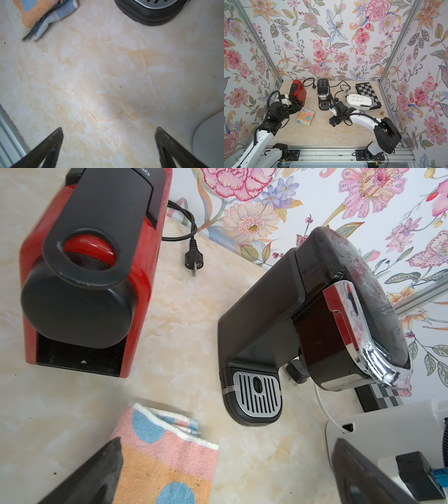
[request] Which side of the fingers is the black coffee machine at <307, 329> on, and how far over? [inches]
[reply] right: 3.7
[request] In the wrist camera image, what side-to-side and up-down translation aligns the tool tip with the red coffee machine at <91, 259>? [inches]
[reply] left: 3.2 / up: 2.6
[request] left or right of the jaws: the folded towel at <164, 462>
[reply] left
[request] Am I supposed to move up or down in my camera frame to point at the folded towel at <164, 462>?
[reply] down
